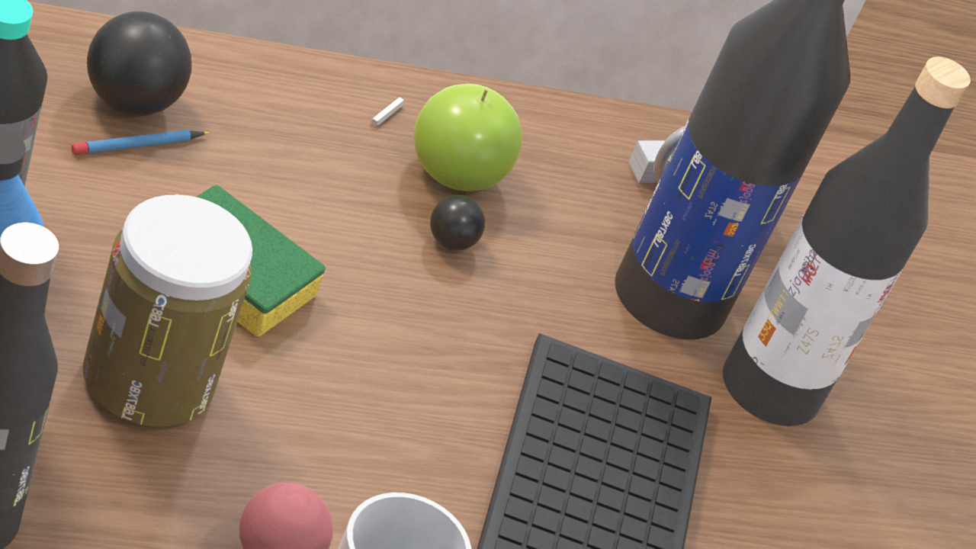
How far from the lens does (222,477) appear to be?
1422mm

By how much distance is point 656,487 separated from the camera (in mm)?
1508

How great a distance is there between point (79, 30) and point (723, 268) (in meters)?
0.512

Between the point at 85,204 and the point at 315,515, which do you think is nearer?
the point at 315,515

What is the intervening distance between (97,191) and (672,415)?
428 mm

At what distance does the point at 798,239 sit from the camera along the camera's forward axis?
1530mm

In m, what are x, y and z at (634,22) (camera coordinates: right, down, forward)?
(0.143, -0.247, 2.221)

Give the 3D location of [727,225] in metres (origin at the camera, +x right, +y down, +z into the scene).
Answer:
(0.165, -0.034, 1.564)

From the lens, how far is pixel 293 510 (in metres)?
1.346

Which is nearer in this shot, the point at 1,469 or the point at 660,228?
the point at 1,469

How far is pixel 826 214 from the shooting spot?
1.498 meters

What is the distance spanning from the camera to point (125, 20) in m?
1.598

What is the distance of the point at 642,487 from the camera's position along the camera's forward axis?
59.05 inches

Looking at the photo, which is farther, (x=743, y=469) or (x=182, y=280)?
(x=743, y=469)

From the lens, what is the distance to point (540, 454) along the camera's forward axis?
4.901 ft

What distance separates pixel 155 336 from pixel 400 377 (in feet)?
0.707

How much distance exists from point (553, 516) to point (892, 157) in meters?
0.320
